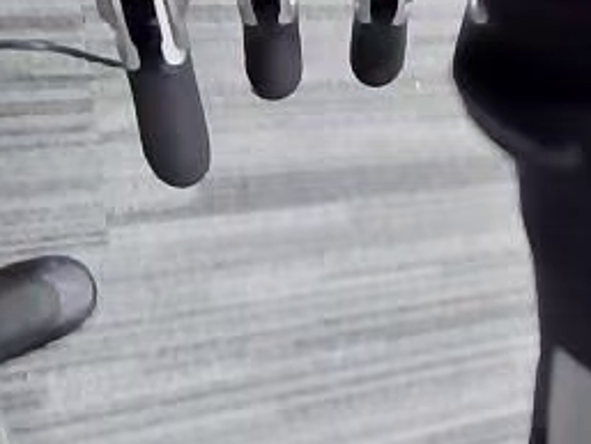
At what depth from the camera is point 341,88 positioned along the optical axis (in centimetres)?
66.4

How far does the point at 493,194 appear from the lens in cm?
71.7

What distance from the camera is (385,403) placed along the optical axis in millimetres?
683

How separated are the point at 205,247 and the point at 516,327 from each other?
1.104 ft

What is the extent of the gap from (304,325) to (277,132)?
18.1cm

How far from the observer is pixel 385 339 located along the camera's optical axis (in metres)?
0.682

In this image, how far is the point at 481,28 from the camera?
7.5cm

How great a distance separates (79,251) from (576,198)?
22.63 inches

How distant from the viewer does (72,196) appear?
1.966ft

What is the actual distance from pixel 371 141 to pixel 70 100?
0.275 meters

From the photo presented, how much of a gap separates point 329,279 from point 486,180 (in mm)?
198

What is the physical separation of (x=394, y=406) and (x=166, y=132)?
0.559m

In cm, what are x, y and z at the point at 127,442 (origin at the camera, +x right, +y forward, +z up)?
(-14.0, 61.4, -18.5)

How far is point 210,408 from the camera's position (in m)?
0.634

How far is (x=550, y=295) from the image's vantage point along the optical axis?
0.259 ft

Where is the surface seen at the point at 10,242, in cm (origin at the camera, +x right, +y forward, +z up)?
(-23.0, 58.9, -1.6)

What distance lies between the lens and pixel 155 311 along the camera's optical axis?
2.028 ft

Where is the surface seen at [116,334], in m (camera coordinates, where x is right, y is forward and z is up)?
(-0.150, 0.609, -0.094)
